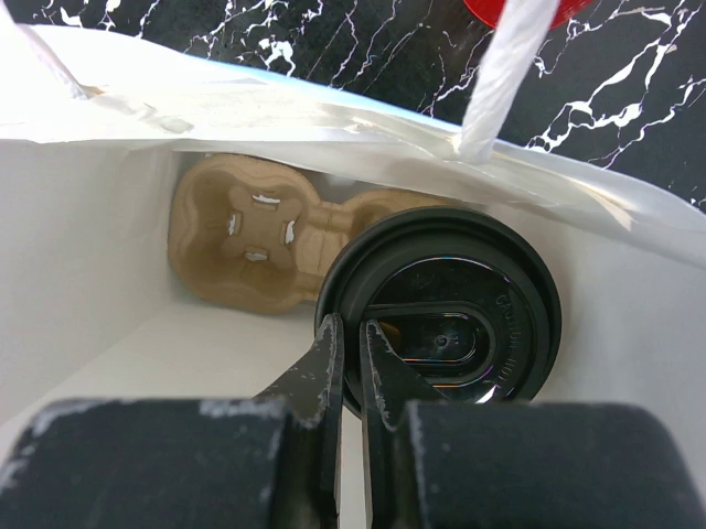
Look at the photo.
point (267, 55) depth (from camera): 31 centimeters
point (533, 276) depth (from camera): 15 centimeters
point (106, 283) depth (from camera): 23 centimeters
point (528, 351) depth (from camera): 15 centimeters
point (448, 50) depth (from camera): 30 centimeters
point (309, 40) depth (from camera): 31 centimeters
